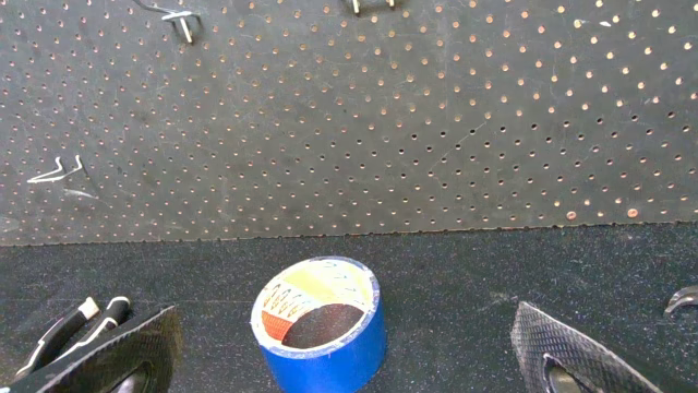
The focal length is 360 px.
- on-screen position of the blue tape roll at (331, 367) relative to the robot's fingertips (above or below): below
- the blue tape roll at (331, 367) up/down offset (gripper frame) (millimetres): down by 114
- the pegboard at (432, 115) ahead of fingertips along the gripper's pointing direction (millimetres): 241
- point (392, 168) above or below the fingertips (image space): above
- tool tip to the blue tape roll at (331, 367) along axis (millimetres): 66
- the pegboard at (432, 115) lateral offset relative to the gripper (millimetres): right by 70
